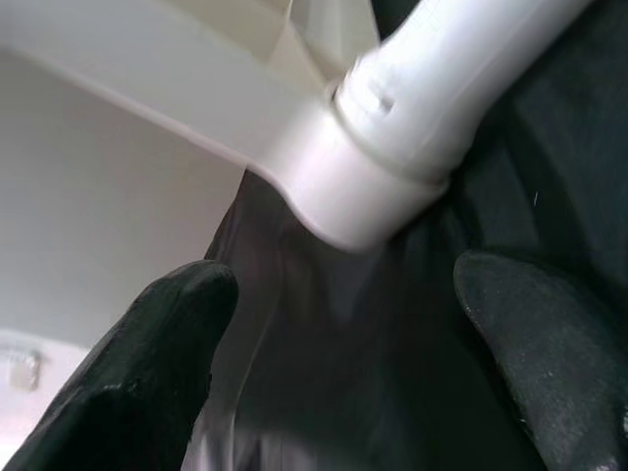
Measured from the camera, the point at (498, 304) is 85 mm away.
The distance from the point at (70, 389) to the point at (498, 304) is 84 mm.
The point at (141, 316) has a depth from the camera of 66 mm.
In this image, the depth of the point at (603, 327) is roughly 63 mm.
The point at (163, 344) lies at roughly 65 mm from the camera.
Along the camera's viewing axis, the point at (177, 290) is 74 mm out.
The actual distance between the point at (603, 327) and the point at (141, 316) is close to 75 mm.
